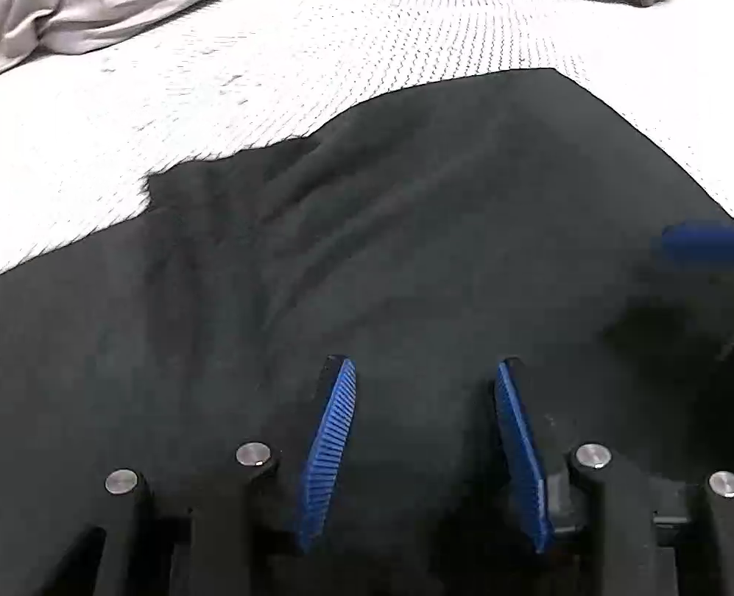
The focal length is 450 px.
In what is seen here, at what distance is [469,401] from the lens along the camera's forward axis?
12.6 cm

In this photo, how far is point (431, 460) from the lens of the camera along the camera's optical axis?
0.117 m

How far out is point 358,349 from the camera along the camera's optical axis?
139mm

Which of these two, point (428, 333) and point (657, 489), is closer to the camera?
point (657, 489)

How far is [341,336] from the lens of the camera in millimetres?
142

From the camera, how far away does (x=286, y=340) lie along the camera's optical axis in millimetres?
142

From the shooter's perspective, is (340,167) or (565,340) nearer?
(565,340)

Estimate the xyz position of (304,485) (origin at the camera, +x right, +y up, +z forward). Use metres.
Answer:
(-0.012, -0.035, 0.080)

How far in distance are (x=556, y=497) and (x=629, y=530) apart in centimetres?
1.6

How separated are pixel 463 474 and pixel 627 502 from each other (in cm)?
5.6

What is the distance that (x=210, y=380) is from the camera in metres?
0.135

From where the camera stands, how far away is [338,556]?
104 mm

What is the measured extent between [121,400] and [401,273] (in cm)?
10.4

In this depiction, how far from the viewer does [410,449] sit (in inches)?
4.68

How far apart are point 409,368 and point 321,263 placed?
5.0cm

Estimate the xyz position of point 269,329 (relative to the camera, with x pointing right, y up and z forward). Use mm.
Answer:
(-32, -10, 145)

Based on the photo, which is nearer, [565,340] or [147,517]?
[147,517]

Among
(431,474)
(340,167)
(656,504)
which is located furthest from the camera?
(340,167)

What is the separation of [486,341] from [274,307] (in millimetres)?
69

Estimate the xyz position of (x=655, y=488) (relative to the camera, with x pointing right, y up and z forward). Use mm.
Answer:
(50, -36, 65)

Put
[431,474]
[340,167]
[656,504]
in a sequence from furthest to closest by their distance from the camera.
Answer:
[340,167], [431,474], [656,504]

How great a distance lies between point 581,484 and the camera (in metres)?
0.072

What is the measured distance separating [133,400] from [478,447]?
0.348 feet
